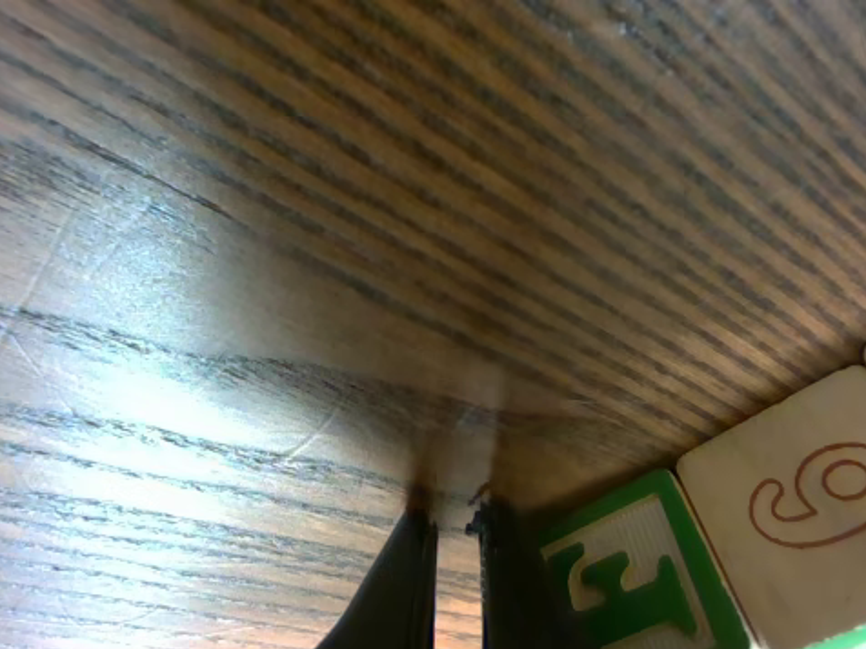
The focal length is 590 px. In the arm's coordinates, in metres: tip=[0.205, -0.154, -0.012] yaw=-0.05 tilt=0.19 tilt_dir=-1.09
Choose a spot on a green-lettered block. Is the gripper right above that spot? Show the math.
Green-lettered block: at (634, 573)
Where the gripper would land: (446, 529)
Offset right in the image ~ 0.026 m
Offset up in the image ~ 0.006 m, ignoring height (the point only appears below the landing spot because of the viewpoint)
Image right, in the arm's axes = (cos(yaw), sin(yaw)) = (cos(-0.05), sin(-0.05)) = (0.999, -0.050)
Image up, in the arm's axes = (-sin(yaw), cos(yaw)) = (0.050, 0.999)
Move = offset right * image right + offset up * image up = 0.026 * (0.999, -0.050) + 0.006 * (0.050, 0.999) = (0.026, 0.005) m
Target = tip + move = (0.205, -0.154) + (0.026, 0.005) = (0.231, -0.149) m
Length of the move = sqrt(0.026**2 + 0.005**2) = 0.026 m
Lined up (within 0.02 m)? 0.026 >= 0.02, so no
